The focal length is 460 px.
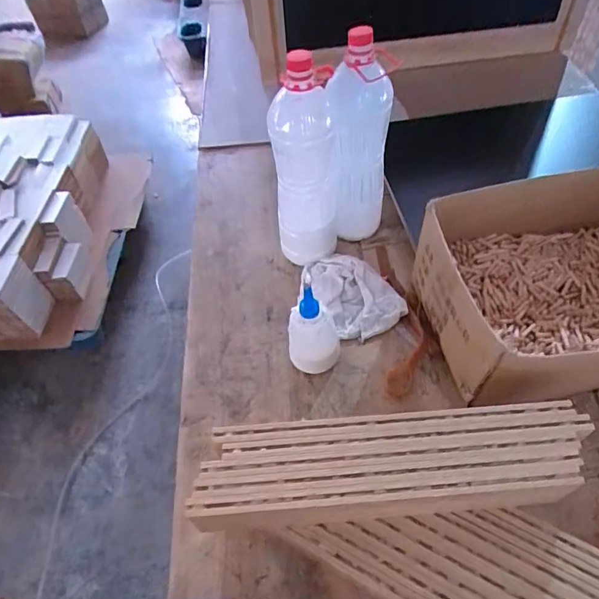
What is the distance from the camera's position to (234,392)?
2.022 ft

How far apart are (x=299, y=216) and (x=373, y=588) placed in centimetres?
46.8

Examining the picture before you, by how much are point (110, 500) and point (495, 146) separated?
4.427 feet

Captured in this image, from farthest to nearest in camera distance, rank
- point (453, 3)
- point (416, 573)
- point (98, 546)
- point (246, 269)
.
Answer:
point (98, 546) → point (453, 3) → point (246, 269) → point (416, 573)

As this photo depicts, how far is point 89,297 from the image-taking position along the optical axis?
157.2 cm

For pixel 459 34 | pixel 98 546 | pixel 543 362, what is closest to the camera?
pixel 543 362

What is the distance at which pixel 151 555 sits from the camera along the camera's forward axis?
3.982ft

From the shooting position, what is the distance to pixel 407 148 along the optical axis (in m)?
0.856

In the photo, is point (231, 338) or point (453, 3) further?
point (453, 3)

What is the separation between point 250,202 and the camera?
0.865 metres

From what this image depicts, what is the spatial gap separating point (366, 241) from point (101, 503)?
112.2cm

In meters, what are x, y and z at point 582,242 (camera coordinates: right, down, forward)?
(0.420, -0.085, 0.672)

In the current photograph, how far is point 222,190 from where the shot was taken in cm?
87.0

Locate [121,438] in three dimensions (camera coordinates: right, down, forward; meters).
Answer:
(-0.556, 0.434, 1.441)

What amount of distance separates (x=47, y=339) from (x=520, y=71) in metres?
1.632

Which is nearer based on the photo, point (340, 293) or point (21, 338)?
point (340, 293)

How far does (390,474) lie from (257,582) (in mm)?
198

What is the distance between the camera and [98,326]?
1.563m

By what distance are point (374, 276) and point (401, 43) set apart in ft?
2.119

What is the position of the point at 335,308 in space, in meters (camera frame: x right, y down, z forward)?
(0.053, 0.013, 0.673)

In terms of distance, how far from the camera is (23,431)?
4.869 feet

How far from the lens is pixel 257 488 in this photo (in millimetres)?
407
